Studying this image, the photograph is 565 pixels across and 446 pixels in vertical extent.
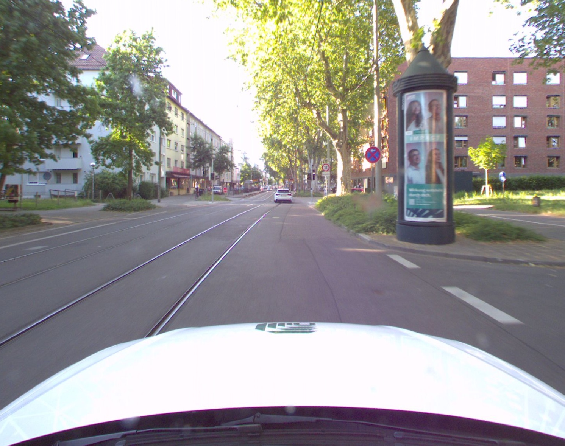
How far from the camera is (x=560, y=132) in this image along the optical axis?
53893 mm

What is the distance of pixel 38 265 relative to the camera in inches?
295

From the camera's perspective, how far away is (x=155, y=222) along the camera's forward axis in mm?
16231

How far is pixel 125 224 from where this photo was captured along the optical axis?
1566 centimetres

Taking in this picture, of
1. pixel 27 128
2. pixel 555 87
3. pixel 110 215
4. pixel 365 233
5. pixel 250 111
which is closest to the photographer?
pixel 365 233

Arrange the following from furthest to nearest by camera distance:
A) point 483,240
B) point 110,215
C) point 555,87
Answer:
point 555,87 > point 110,215 > point 483,240

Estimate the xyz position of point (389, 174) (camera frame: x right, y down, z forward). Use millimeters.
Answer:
(15839, -7263, 54266)

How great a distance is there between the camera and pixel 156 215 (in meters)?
20.9

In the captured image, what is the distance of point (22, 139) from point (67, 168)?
28.9m

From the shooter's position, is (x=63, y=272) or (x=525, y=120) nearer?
(x=63, y=272)

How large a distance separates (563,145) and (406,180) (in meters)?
59.7

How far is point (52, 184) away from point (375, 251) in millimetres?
41423

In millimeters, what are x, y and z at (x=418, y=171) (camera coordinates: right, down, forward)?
(3561, -1357, 9607)

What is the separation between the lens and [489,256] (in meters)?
8.05

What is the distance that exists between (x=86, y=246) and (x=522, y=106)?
62499 mm

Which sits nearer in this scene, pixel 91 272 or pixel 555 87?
pixel 91 272

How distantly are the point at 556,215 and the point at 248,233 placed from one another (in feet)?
48.0

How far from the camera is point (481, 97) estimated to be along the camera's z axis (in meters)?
53.3

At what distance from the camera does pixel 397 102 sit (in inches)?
387

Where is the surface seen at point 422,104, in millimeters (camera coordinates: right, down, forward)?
(3649, -3068, 9345)

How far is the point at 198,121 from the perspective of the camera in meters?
74.2

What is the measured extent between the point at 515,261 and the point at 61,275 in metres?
8.84

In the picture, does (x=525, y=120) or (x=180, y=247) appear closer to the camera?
(x=180, y=247)
